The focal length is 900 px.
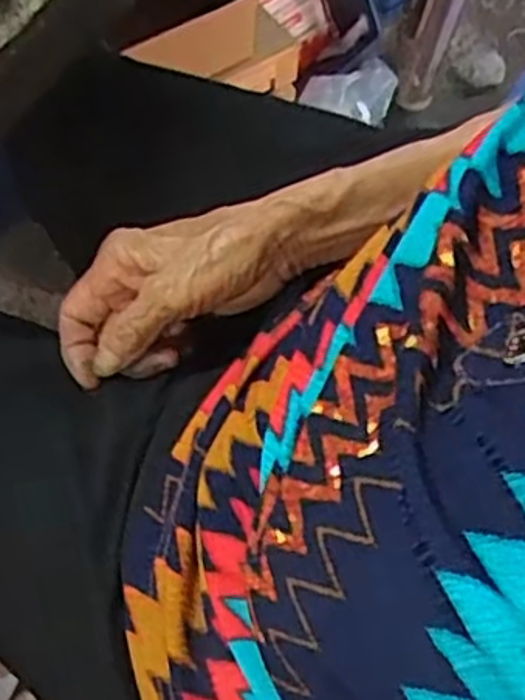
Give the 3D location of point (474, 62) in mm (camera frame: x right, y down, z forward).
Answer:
(292, -399, 1330)

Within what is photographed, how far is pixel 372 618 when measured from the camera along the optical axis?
0.231 metres

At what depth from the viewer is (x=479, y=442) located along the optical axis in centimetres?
22.3

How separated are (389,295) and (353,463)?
0.062 m

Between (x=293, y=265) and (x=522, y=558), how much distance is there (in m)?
0.246

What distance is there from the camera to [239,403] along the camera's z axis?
376mm

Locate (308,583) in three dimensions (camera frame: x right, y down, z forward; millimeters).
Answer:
(13, 66, 250)

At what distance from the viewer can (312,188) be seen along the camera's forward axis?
1.368ft

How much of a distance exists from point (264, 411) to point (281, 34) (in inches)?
25.11

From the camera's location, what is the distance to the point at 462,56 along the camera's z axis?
134.5 cm

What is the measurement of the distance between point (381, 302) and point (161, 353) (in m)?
0.160

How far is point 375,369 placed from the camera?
0.279 meters

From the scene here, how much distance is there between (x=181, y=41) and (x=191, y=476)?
1.838ft

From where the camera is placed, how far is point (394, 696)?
0.734ft

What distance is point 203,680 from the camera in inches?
13.00

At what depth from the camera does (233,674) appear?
315mm

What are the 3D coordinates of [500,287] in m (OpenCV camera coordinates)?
(0.067, -0.017, 0.267)
